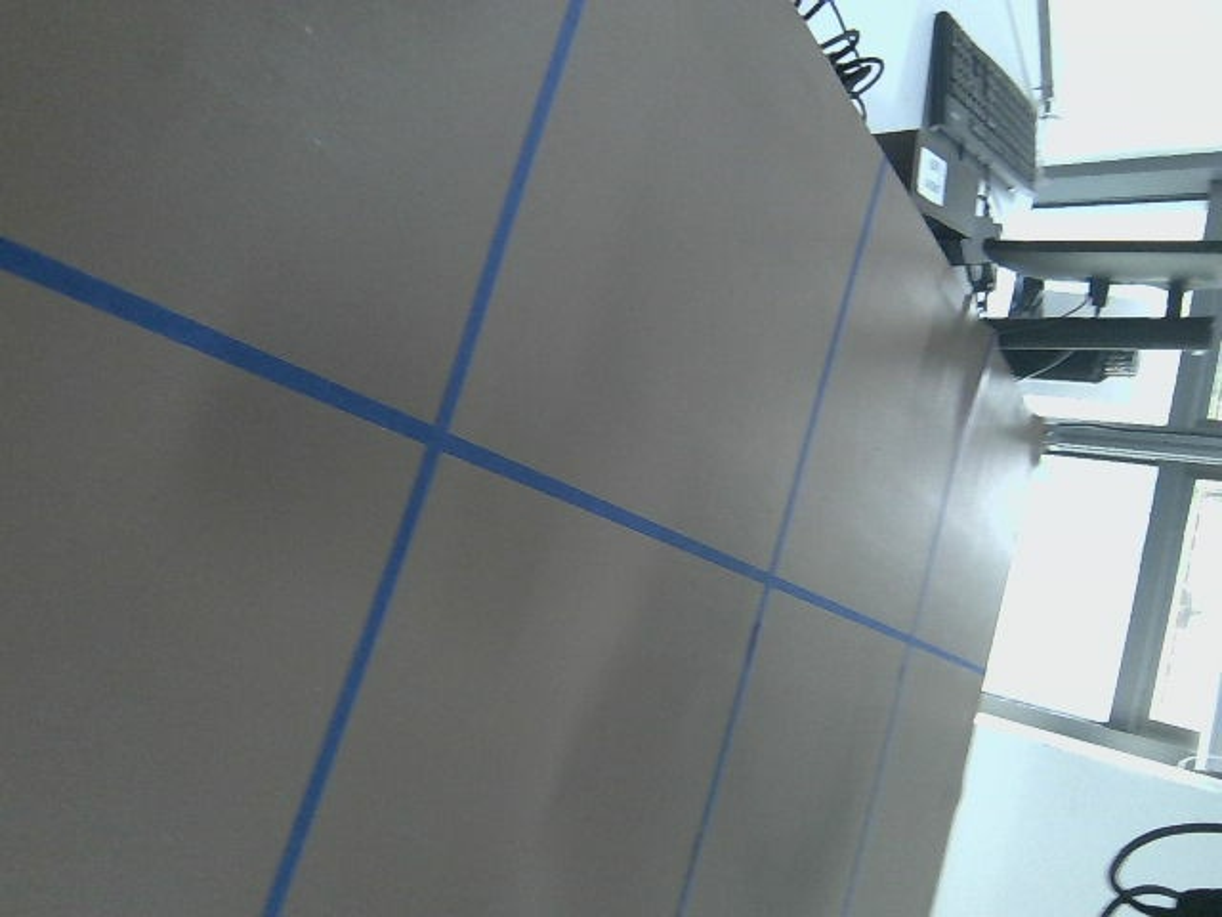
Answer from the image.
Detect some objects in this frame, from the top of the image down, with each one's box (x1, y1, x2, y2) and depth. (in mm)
1. black keyboard: [926, 11, 1037, 189], 1016 mm
2. black cable: [962, 262, 997, 315], 940 mm

